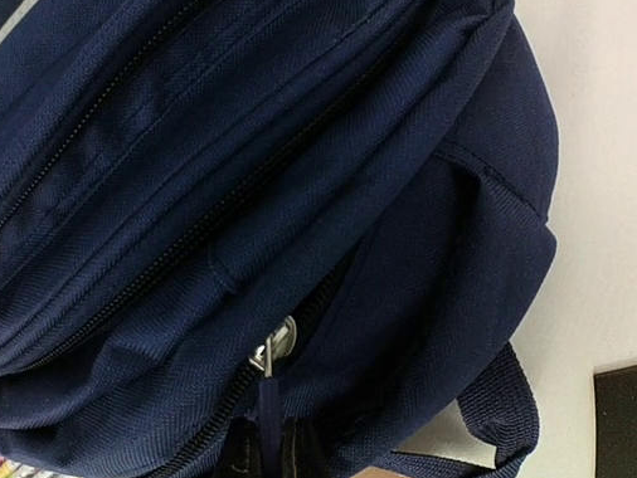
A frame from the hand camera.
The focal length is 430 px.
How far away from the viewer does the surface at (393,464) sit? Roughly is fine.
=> Approximately 15 centimetres.
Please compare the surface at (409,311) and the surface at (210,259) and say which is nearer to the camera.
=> The surface at (210,259) is closer to the camera.
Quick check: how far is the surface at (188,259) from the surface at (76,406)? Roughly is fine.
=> About 5 centimetres.
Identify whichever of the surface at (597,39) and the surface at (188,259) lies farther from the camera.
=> The surface at (597,39) is further away.
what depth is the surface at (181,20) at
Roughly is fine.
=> I'd estimate 9 centimetres.
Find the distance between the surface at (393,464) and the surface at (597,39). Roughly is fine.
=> Roughly 21 centimetres in a straight line.
